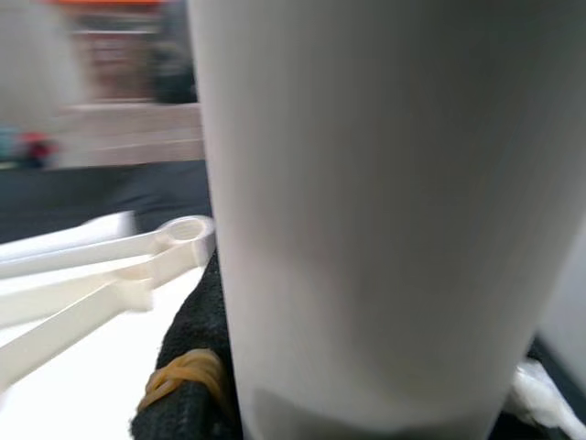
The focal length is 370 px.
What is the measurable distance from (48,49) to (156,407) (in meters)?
1.099

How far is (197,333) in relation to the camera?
0.067 meters

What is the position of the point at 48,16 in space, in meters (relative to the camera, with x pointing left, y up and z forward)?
(0.565, 0.470, 0.872)

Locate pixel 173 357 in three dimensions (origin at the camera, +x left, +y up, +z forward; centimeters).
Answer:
(2.1, -2.5, 6.6)

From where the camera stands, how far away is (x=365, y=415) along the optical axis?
63mm

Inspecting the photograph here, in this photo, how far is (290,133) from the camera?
0.144ft

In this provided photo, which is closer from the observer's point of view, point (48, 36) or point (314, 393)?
point (314, 393)

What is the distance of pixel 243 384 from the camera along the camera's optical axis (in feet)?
0.218

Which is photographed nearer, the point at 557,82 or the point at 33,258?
the point at 557,82

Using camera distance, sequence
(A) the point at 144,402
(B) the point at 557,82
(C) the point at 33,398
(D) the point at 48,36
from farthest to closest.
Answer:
(D) the point at 48,36 > (C) the point at 33,398 > (A) the point at 144,402 > (B) the point at 557,82

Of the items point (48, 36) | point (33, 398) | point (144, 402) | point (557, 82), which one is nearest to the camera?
point (557, 82)

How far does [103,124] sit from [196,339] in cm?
102.2

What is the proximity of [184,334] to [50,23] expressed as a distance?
1.088 m

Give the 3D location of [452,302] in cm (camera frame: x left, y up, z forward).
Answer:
(-2.2, -1.2, 5.1)

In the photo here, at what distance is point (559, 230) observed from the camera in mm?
50

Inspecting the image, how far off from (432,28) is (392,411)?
57 mm

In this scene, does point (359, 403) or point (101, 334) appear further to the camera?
point (101, 334)

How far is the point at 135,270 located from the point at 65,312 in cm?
5.5

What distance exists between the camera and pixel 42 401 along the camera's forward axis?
0.232m

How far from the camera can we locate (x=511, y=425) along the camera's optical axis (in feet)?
0.222

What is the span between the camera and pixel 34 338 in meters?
0.255

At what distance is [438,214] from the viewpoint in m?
0.045

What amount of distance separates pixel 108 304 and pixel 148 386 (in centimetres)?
25.3
